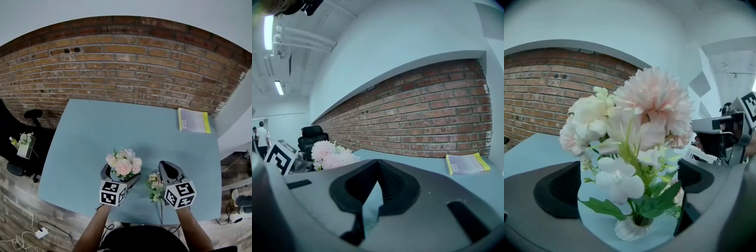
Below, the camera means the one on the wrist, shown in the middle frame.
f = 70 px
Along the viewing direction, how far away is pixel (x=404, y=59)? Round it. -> 14 inches
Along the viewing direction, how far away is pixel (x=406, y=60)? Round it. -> 14 inches
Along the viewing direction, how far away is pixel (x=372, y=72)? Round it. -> 20 inches
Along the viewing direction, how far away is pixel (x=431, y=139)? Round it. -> 18 inches
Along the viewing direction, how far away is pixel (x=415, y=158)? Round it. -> 20 inches
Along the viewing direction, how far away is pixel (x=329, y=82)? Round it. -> 43 inches
